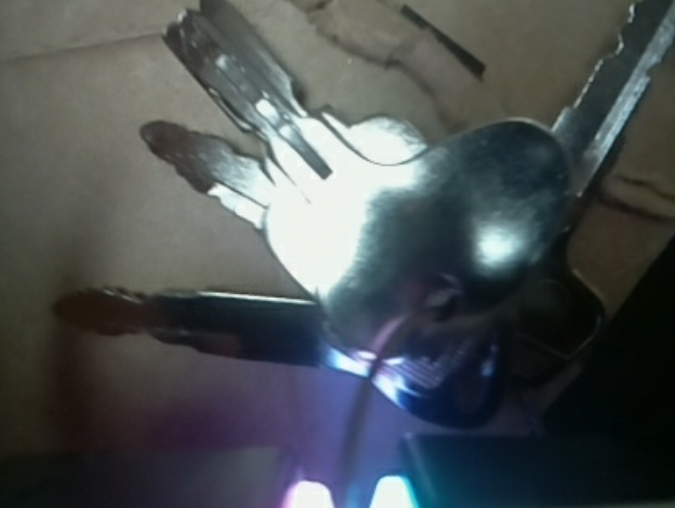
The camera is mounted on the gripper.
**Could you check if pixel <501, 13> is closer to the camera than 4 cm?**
no

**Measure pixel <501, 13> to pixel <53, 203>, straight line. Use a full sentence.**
The real-world distance between pixel <501, 13> and pixel <53, 203> is approximately 6.6 cm.

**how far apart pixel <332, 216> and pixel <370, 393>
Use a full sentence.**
From pixel <332, 216> to pixel <370, 393> it is 2.7 cm.

